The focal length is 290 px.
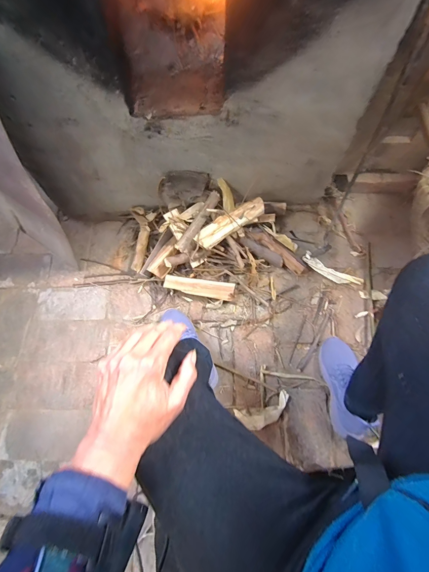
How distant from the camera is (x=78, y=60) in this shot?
526 mm

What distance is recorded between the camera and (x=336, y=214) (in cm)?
93.1

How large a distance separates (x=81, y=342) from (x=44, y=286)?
0.775 feet

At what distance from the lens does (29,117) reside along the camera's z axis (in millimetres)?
633

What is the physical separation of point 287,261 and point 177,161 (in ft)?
1.38

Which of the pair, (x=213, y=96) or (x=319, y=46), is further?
(x=213, y=96)

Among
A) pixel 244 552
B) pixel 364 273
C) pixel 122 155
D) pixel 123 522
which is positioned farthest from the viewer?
pixel 364 273

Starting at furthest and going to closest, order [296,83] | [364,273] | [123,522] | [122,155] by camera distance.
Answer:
1. [364,273]
2. [122,155]
3. [296,83]
4. [123,522]

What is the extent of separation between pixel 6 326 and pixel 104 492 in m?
0.80

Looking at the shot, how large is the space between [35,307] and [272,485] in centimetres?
80.9

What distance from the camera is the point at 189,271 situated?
0.87m

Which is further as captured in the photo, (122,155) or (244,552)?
(122,155)

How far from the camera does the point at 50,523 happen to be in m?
0.20

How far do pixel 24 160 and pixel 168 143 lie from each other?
1.279 ft

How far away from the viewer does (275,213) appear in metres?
0.89

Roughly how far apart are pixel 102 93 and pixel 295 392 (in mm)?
820

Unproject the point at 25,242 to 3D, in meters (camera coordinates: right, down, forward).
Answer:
(-0.614, -0.142, 0.929)

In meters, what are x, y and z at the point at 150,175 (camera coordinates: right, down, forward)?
(-0.181, -0.312, 0.806)

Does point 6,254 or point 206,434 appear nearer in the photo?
point 206,434

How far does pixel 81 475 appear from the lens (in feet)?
0.75

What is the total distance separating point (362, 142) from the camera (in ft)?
2.68

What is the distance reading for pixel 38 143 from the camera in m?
0.70

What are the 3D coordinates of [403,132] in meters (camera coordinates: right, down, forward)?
(0.514, -0.419, 0.787)
